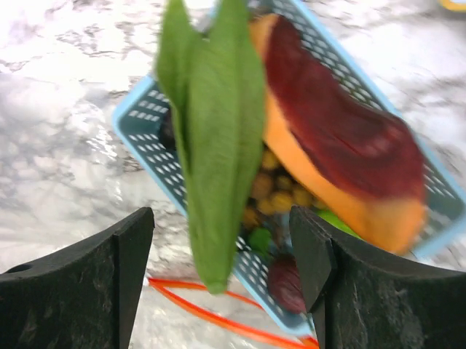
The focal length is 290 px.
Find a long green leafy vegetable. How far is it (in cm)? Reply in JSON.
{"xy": [211, 78], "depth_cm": 21.5}
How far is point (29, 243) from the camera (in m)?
0.422
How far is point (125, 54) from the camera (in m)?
0.362
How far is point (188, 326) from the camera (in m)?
0.397
